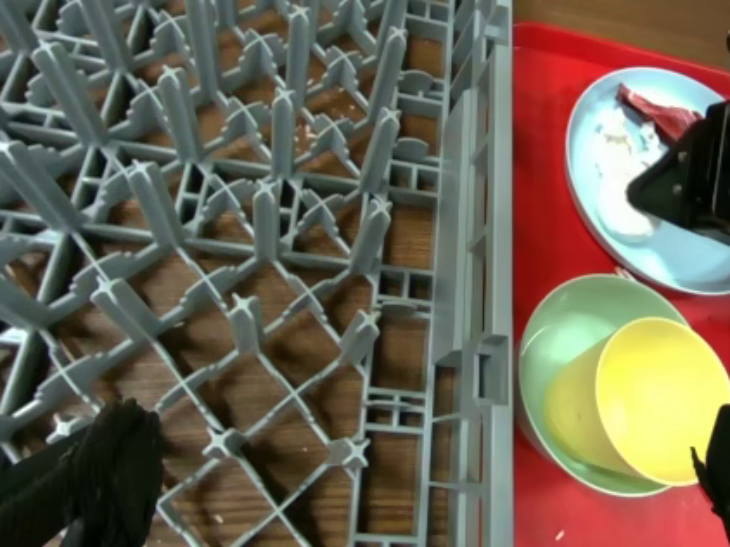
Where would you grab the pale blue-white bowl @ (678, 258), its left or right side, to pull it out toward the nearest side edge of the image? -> right
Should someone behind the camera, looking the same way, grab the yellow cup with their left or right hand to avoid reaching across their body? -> right
